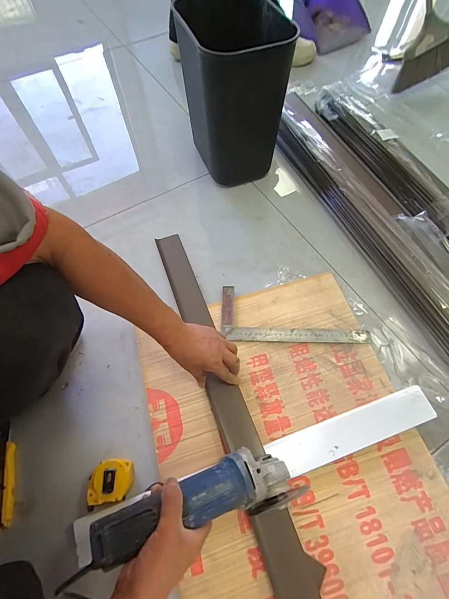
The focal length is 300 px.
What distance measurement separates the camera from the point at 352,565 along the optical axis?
44.0 centimetres

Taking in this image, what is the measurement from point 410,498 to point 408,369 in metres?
0.219

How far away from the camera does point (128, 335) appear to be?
0.620m

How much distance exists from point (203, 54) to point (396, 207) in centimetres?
60.0

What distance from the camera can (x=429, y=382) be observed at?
557 millimetres

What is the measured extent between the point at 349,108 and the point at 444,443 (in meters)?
0.913

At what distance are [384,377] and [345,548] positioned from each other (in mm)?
281

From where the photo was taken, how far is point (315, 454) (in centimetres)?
49.1

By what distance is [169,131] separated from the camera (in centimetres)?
100.7

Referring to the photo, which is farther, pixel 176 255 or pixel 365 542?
pixel 176 255

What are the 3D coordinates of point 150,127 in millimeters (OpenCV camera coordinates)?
(-257, -598, 1032)

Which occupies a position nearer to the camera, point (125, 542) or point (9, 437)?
point (125, 542)

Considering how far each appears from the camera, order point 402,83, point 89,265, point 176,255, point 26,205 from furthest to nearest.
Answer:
point 402,83 → point 176,255 → point 89,265 → point 26,205

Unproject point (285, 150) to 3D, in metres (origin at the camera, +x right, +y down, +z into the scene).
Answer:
(0.174, -0.423, 0.845)

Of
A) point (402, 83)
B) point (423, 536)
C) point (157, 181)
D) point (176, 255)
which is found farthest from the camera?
point (402, 83)

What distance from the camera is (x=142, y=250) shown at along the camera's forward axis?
73.2 centimetres

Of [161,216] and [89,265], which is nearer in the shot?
[89,265]

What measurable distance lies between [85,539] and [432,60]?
152.2cm

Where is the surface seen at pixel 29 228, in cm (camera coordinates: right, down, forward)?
(-16.1, -5.9, 24.5)

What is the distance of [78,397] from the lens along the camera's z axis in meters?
0.568

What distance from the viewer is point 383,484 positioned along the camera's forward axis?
485 millimetres

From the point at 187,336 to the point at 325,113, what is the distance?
87.1 centimetres

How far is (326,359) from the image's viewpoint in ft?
1.909
